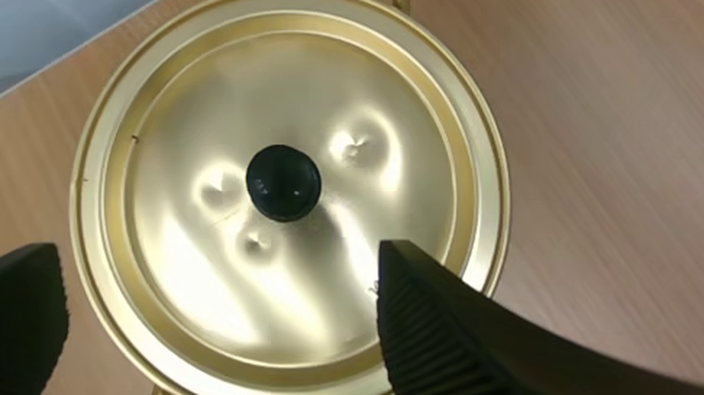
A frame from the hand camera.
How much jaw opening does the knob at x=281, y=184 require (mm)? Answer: 26 millimetres
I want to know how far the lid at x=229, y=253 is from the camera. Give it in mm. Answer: 220 millimetres
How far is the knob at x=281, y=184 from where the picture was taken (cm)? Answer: 19.3 centimetres
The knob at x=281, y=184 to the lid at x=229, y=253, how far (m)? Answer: 0.046 metres
